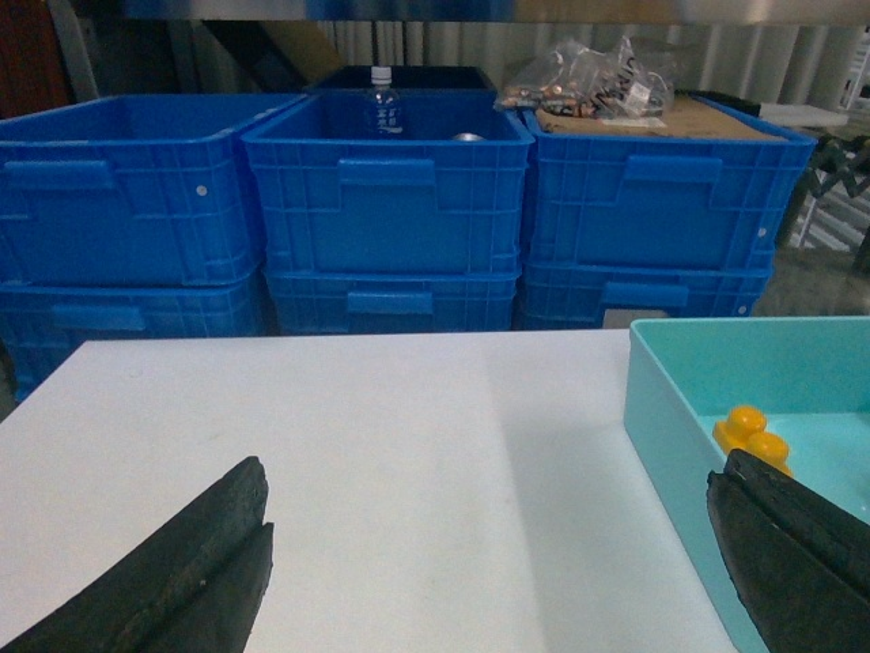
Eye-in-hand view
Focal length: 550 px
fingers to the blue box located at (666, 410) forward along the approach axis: 0.232 m
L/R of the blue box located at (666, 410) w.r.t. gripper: Right
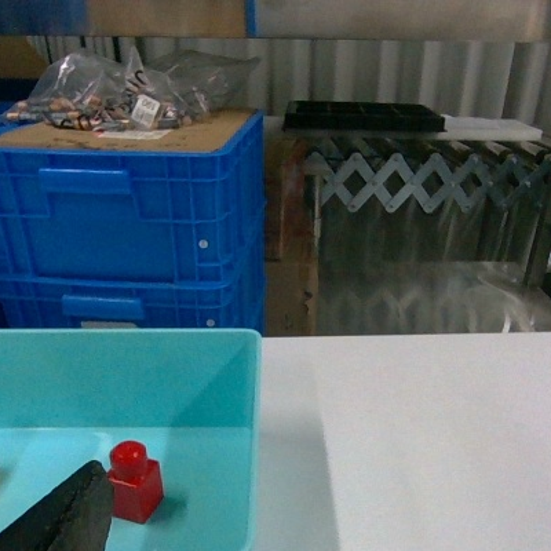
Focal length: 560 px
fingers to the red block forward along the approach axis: 0.213 m
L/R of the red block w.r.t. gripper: Left
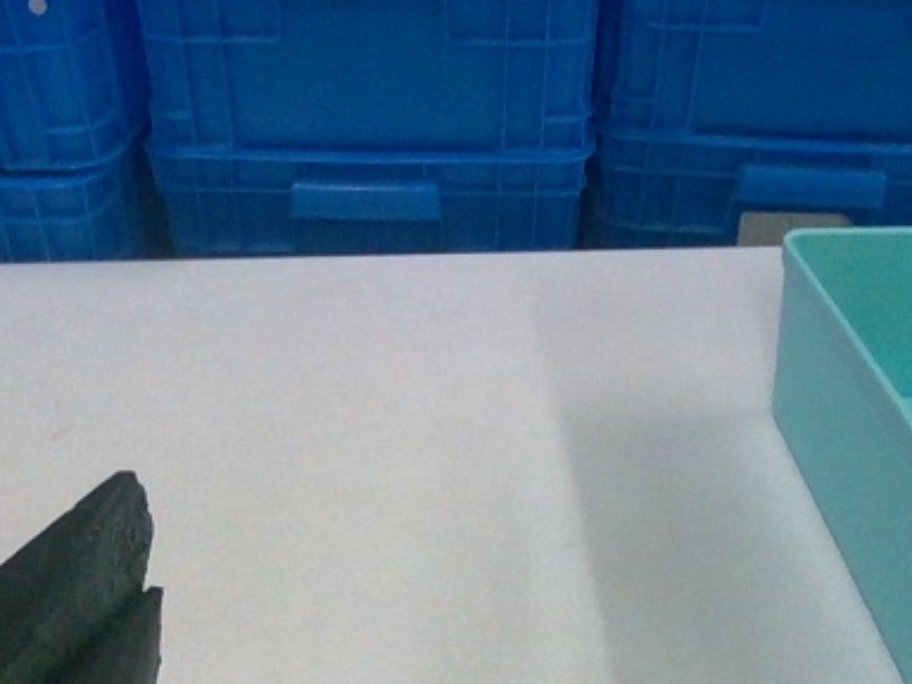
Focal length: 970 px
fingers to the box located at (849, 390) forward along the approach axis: 0.232 m
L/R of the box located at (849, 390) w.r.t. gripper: Right
